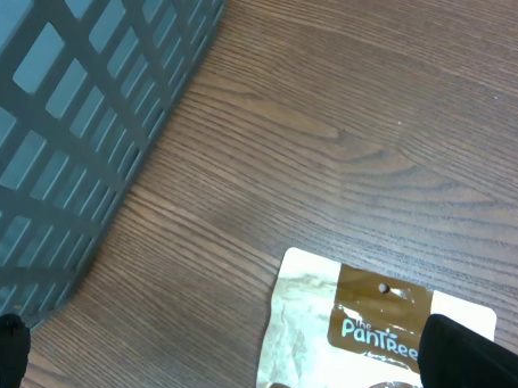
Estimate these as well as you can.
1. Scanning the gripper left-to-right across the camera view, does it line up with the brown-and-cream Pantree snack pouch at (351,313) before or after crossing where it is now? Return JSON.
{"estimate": "after"}
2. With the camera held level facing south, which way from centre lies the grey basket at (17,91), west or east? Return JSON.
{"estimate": "east"}
